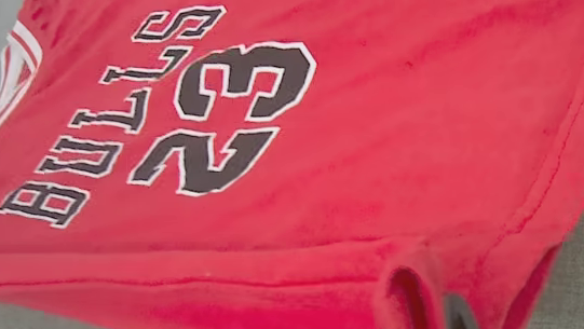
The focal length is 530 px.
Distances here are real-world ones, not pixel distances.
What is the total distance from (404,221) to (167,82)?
6.65 inches

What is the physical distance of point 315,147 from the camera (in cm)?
22.6

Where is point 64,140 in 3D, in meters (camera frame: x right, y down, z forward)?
(-0.121, -0.012, 0.330)

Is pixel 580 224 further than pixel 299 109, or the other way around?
pixel 299 109

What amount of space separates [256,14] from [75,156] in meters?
0.121

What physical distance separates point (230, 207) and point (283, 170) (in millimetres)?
27

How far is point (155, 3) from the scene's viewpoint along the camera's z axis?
1.195 feet

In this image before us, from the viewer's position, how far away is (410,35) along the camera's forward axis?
0.230 m

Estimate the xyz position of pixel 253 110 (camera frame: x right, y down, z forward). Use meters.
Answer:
(-0.016, -0.024, 0.259)

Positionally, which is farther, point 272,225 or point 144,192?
point 144,192

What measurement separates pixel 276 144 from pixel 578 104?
0.410 feet

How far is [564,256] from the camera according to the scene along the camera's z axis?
0.169 m

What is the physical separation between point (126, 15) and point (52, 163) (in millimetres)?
112

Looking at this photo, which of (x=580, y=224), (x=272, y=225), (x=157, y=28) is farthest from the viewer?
(x=157, y=28)

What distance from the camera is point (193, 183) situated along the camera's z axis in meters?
0.252

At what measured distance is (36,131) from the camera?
35.6cm

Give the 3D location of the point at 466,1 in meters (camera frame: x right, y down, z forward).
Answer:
(0.075, -0.071, 0.225)

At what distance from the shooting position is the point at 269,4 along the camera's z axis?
29.4 centimetres

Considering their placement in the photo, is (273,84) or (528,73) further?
(273,84)

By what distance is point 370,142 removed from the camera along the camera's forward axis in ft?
0.695

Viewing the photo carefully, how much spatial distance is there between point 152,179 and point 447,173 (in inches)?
5.64

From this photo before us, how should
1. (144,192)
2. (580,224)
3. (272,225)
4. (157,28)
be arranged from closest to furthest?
(580,224) → (272,225) → (144,192) → (157,28)

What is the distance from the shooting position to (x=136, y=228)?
253mm
